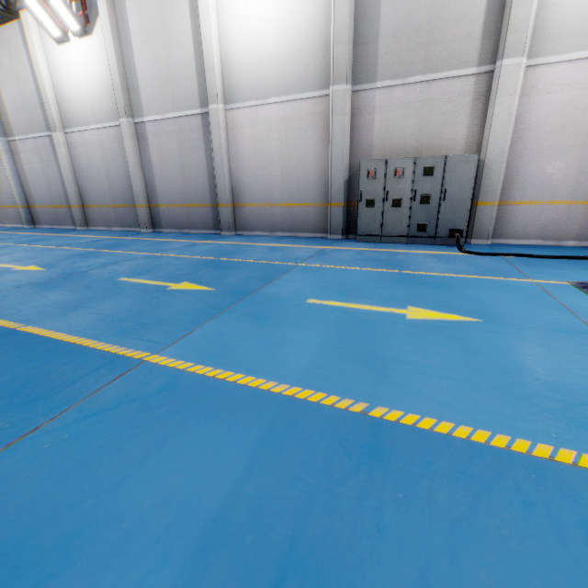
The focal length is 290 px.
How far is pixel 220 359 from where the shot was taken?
2.68 m

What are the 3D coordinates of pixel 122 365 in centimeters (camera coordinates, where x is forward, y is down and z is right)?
(263, 64, -153)

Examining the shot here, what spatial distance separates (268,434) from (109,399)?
127 centimetres

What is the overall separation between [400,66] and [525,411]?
8671 mm

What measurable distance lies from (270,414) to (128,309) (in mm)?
2889

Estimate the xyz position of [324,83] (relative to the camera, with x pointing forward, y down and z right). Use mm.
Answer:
(8234, -5906, 862)

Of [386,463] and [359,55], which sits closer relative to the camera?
[386,463]

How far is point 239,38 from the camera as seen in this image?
342 inches

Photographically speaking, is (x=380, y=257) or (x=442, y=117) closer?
(x=380, y=257)

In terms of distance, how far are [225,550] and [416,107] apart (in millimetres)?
9390

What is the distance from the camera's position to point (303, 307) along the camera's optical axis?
385cm

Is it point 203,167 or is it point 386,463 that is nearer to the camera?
point 386,463

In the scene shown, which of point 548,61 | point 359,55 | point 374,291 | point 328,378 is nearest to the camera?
point 328,378

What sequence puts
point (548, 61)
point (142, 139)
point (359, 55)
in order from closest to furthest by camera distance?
point (548, 61)
point (359, 55)
point (142, 139)

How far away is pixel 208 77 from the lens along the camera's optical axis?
361 inches

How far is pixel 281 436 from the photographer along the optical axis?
182 centimetres

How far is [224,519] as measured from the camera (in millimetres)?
1366

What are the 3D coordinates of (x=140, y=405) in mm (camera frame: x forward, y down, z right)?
(2121, 805, -1110)

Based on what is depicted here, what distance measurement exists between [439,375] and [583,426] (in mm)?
853

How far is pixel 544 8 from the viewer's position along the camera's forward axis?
6.28 meters

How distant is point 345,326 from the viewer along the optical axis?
328 cm

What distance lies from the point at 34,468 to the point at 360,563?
5.87 feet

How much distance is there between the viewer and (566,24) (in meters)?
6.23
